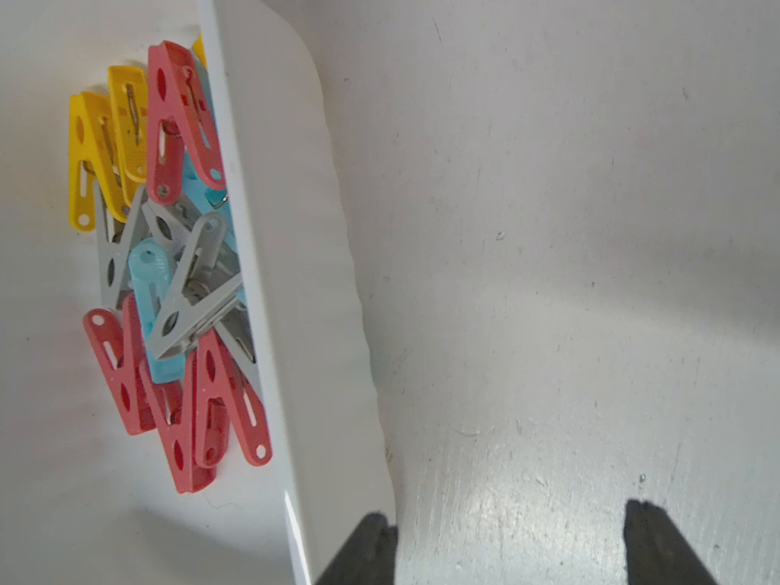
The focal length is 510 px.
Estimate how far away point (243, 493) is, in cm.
20.4
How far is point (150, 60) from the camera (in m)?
0.189
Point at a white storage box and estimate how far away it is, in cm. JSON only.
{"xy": [80, 569], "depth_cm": 20.0}
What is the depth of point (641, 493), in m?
0.161
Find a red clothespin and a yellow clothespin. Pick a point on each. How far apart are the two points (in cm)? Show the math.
Red clothespin: at (116, 336), depth ≈ 21.7 cm
Yellow clothespin: at (126, 77), depth ≈ 20.9 cm
Difference in the image plane ≈ 10.1 cm
Depth difference = 21.7 − 20.9 = 0.8 cm
Straight-line distance = √(difference in the image plane² + depth difference²) = √(10.1² + 0.8²) = 10.1 cm
